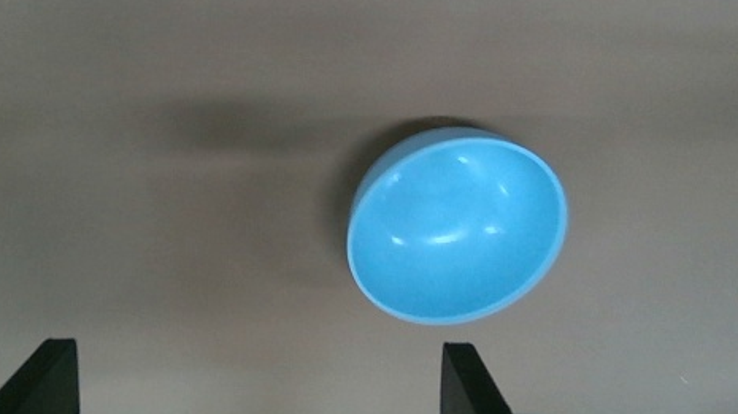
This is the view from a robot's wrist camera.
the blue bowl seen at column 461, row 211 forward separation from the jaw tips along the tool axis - 9.8 in.
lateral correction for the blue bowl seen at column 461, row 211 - Right.
